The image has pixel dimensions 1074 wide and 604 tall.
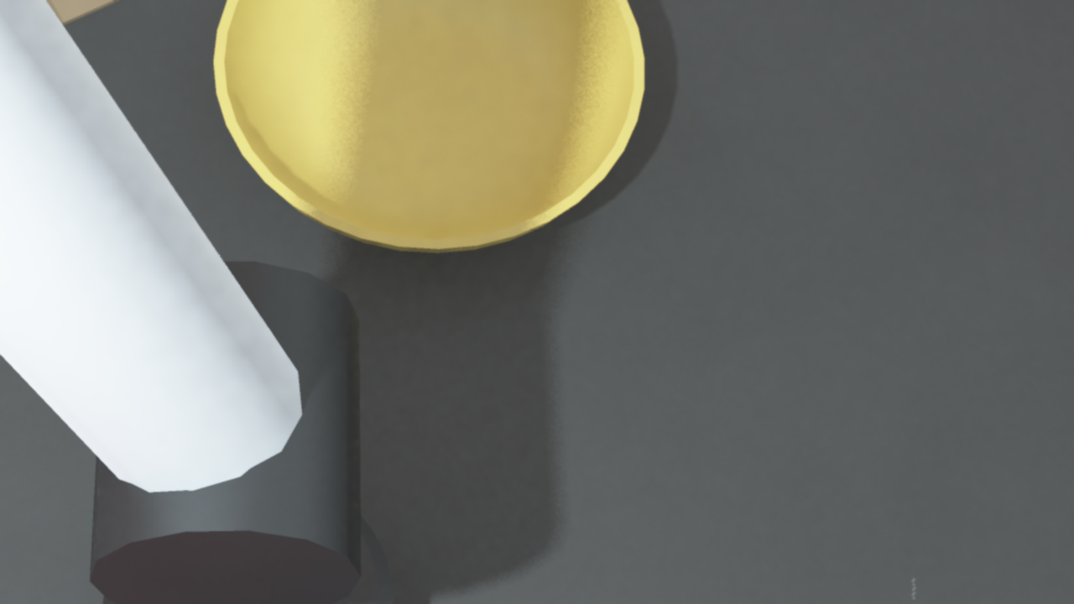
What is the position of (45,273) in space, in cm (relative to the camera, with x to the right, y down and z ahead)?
(-8.2, -0.5, 36.7)

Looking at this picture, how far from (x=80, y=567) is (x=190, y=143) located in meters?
0.14

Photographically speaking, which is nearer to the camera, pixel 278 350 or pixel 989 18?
pixel 278 350

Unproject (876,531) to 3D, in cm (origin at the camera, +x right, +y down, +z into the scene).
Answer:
(9.7, 6.5, 62.7)

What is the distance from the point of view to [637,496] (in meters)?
0.63

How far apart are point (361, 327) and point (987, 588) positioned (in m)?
0.19

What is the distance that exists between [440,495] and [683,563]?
0.07 meters

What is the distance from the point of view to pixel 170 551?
45.3 cm

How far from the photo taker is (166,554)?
1.492 ft

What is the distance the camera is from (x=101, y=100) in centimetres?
36.3

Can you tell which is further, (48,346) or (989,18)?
(989,18)

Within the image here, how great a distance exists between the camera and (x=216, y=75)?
0.64 metres

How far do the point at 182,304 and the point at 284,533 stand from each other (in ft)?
0.22

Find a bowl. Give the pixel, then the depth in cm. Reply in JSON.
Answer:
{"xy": [430, 111], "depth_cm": 67.6}

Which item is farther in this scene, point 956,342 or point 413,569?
point 956,342

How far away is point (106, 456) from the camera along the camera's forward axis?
17.40 inches

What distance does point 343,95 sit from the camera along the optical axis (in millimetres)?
677

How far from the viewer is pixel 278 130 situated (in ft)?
2.17
